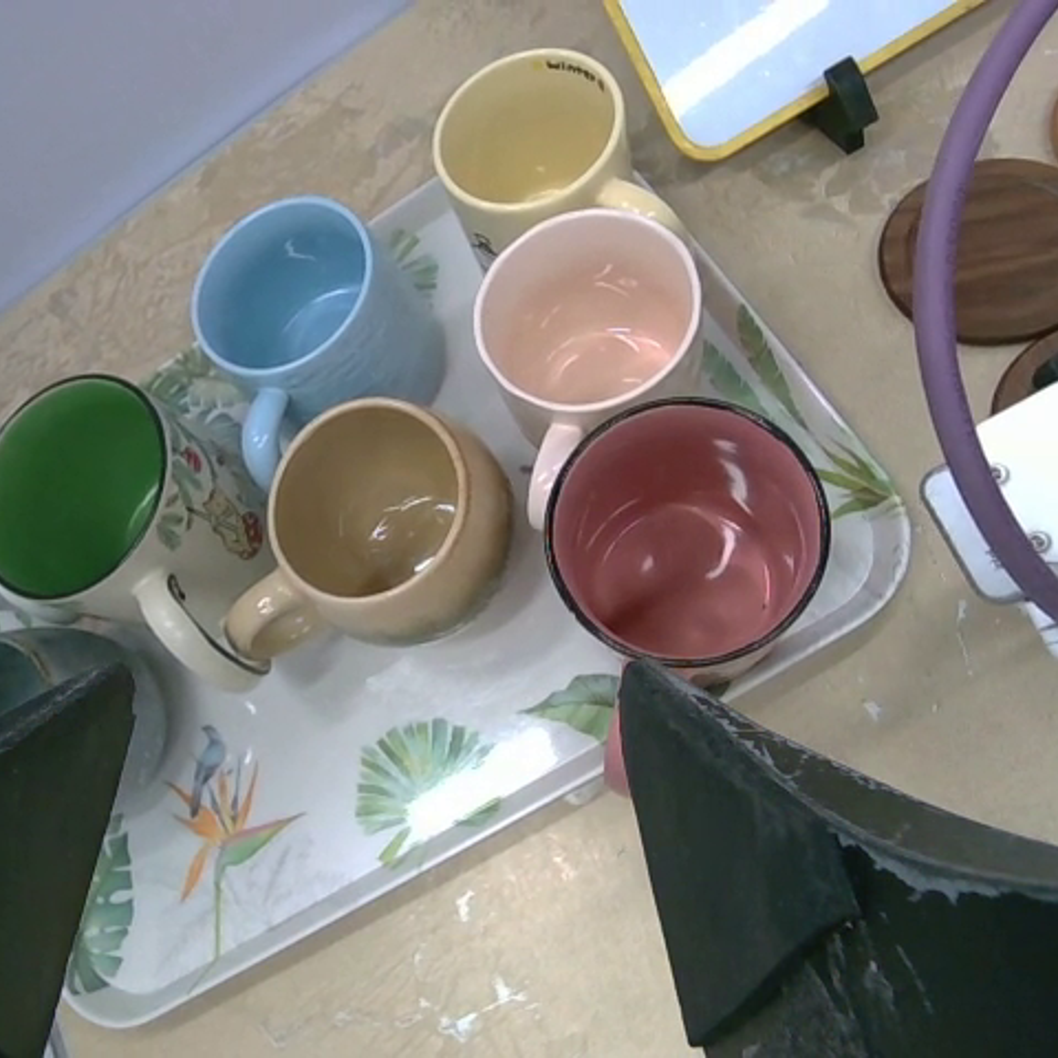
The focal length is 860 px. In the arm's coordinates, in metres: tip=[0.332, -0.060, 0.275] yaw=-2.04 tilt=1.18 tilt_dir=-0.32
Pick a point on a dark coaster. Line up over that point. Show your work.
Dark coaster: pixel (1034, 232)
Spot straight below the gripper: (593, 765)
Error right in the picture ≈ 0.206 m
Error up in the picture ≈ 0.219 m
Picture right, in the arm's axes = (cos(yaw), sin(yaw)) = (cos(-2.04), sin(-2.04)) = (-0.452, -0.892)
Picture up, in the arm's axes = (-sin(yaw), cos(yaw)) = (0.892, -0.452)
Move = error right × picture right + error up × picture up = 0.206 × (-0.452, -0.892) + 0.219 × (0.892, -0.452) = (0.102, -0.283) m
Target = tip + move = (0.332, -0.060) + (0.102, -0.283) = (0.434, -0.343) m
Distance to move = √(0.102² + (-0.283)²) = 0.301 m
Lined up already (within 0.02 m)? 0.301 ≥ 0.02, so no
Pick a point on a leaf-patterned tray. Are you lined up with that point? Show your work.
Leaf-patterned tray: pixel (314, 792)
Spot straight below the gripper: (593, 765)
Error right in the picture ≈ -0.133 m
Error up in the picture ≈ -0.010 m
Picture right, in the arm's axes = (cos(yaw), sin(yaw)) = (cos(-2.04), sin(-2.04)) = (-0.452, -0.892)
Picture up, in the arm's axes = (-sin(yaw), cos(yaw)) = (0.892, -0.452)
Move = error right × picture right + error up × picture up = -0.133 × (-0.452, -0.892) + (-0.010) × (0.892, -0.452) = (0.051, 0.123) m
Target = tip + move = (0.332, -0.060) + (0.051, 0.123) = (0.383, 0.063) m
Distance to move = √(0.051² + 0.123²) = 0.133 m
Lined up (within 0.02 m)? 0.133 ≥ 0.02, so no
